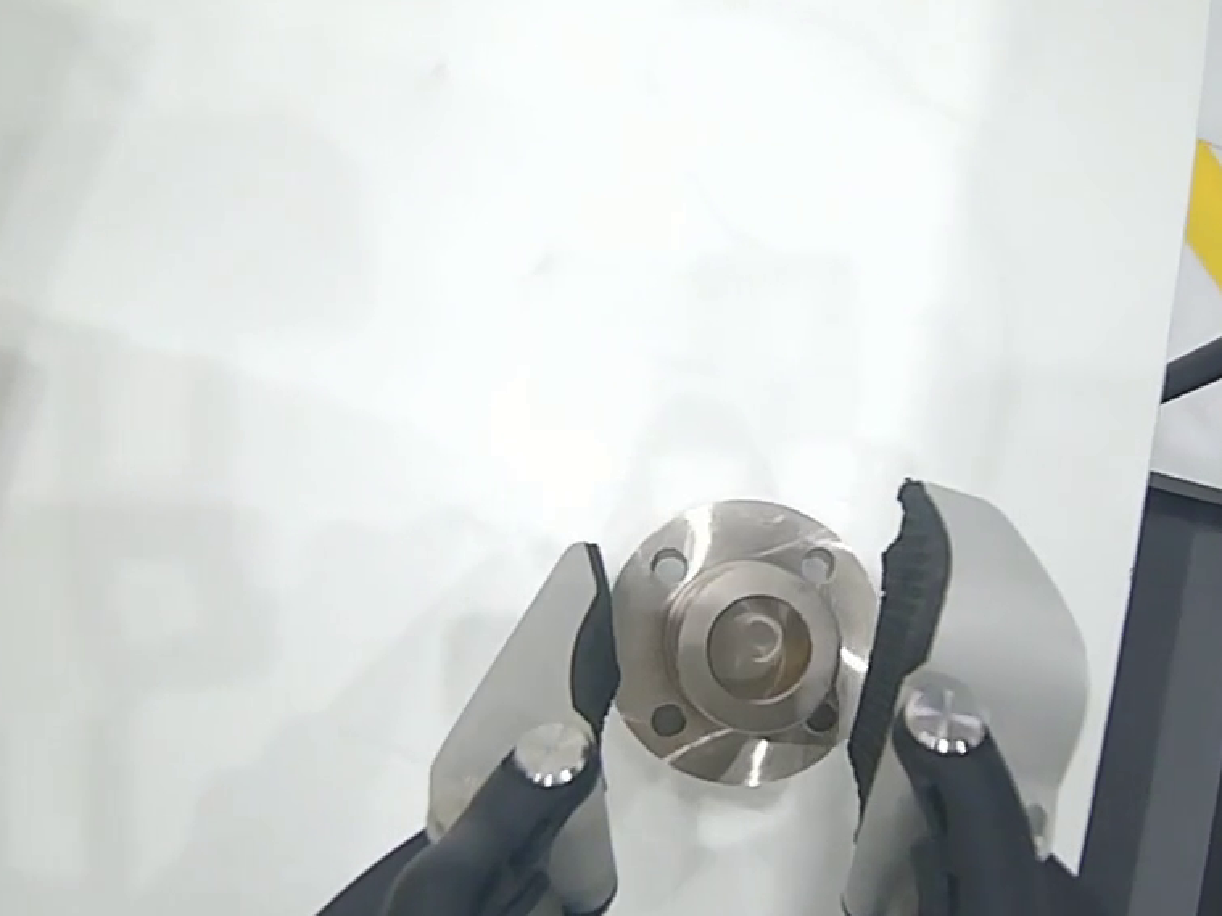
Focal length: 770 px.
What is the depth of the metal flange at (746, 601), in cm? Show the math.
Physical size ≈ 5.0 cm
Edges: (746, 501), (746, 786)
Apparent size = 786 − 501 = 285 px
Distance from the camera = focal length × physical size ÷ apparent size = 770 × 5.0 ÷ 285 = 13.5 cm
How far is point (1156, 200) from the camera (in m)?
0.17
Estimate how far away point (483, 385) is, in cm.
15.8
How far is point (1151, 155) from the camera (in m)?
0.17
